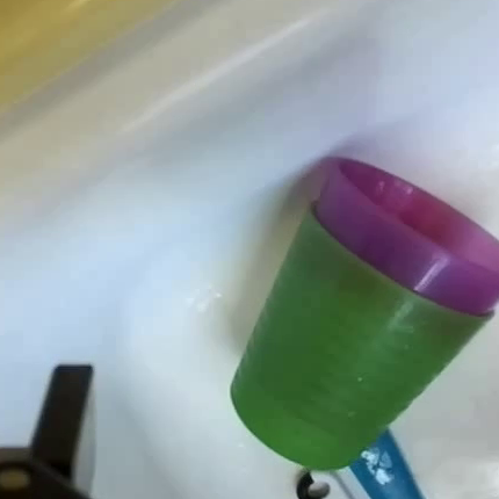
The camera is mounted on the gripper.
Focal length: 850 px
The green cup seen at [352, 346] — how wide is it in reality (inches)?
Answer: 2.4 in
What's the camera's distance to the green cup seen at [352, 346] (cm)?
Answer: 29.0 cm
